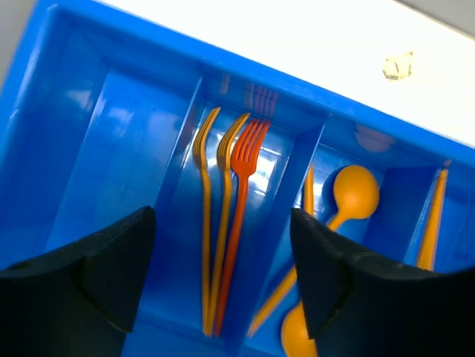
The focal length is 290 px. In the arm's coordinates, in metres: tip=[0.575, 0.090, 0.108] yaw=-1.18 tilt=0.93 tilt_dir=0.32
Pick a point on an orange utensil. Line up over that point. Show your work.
Orange utensil: pixel (245, 155)
Going straight down, the gripper lands at: (216, 207)
Offset right in the image ≈ 0.021 m
Offset up in the image ≈ 0.040 m
Image right, in the arm's axes = (cos(yaw), sin(yaw)) = (cos(-1.18), sin(-1.18)) = (0.381, -0.925)
Image up, in the arm's axes = (-sin(yaw), cos(yaw)) = (0.925, 0.381)
Move = offset right · image right + offset up · image up = 0.021 · (0.381, -0.925) + 0.040 · (0.925, 0.381) = (0.045, -0.004) m
Target = tip + move = (0.575, 0.090) + (0.045, -0.004) = (0.620, 0.086) m
Distance to move = √(0.045² + (-0.004)²) = 0.045 m
Lined up to begin with (within 0.02 m)? 0.045 ≥ 0.02, so no
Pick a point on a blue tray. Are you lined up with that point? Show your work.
Blue tray: pixel (109, 93)
Going straight down, the gripper lands at: (216, 207)
Offset right in the image ≈ -0.086 m
Offset up in the image ≈ 0.091 m
Image right, in the arm's axes = (cos(yaw), sin(yaw)) = (cos(-1.18), sin(-1.18)) = (0.381, -0.925)
Image up, in the arm's axes = (-sin(yaw), cos(yaw)) = (0.925, 0.381)
Move = offset right · image right + offset up · image up = -0.086 · (0.381, -0.925) + 0.091 · (0.925, 0.381) = (0.051, 0.114) m
Target = tip + move = (0.575, 0.090) + (0.051, 0.114) = (0.626, 0.204) m
Distance to move = √(0.051² + 0.114²) = 0.125 m
Lined up (within 0.02 m)? 0.125 ≥ 0.02, so no
